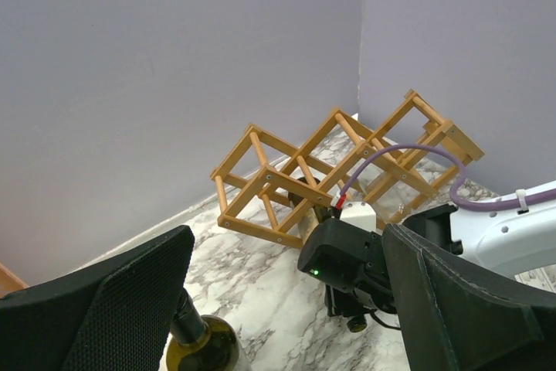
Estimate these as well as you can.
Q1. tcp to the bottle @ (203, 349) along the approach axis, how far
A1. approximately 0.8 cm

Q2. to reach the bottle @ (203, 349) do the jaws go right?
A2. nope

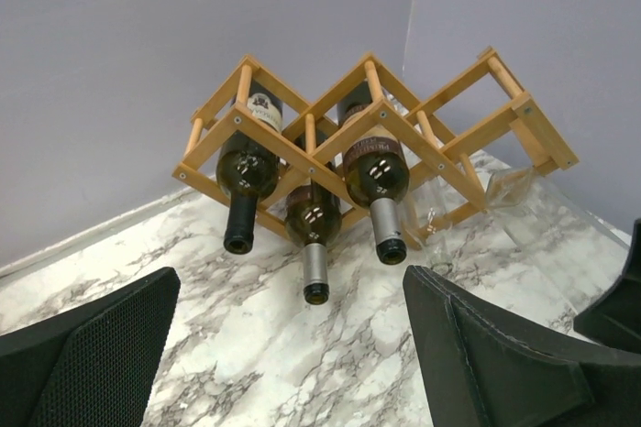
Q3. tcp to the wine rack @ (431, 167) along the approach axis, how far
A3. approximately 26.7 cm

Q4. to reach the wine rack @ (431, 167) do the jaws go right?
A4. yep

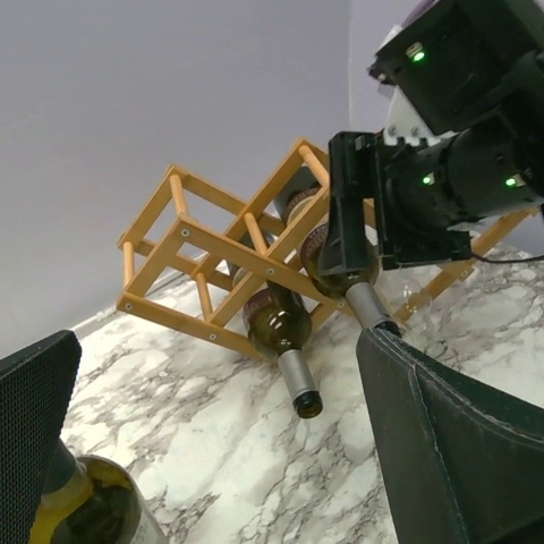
Q5. tcp to the bottle @ (278, 322) along the approach axis, how far
A5. approximately 22.3 cm

Q6. to reach the wine rack @ (265, 261) do the jaws go right?
A6. yep

